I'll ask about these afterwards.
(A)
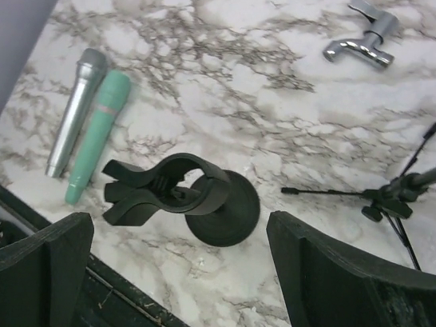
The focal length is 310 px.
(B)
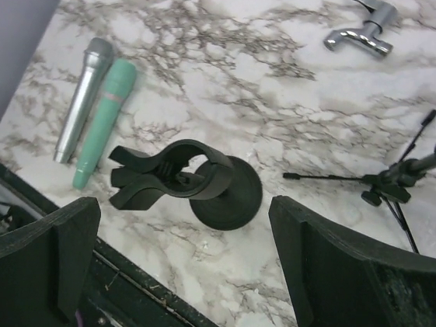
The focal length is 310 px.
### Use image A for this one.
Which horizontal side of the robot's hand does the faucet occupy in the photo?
Right

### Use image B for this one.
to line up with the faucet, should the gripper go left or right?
Right

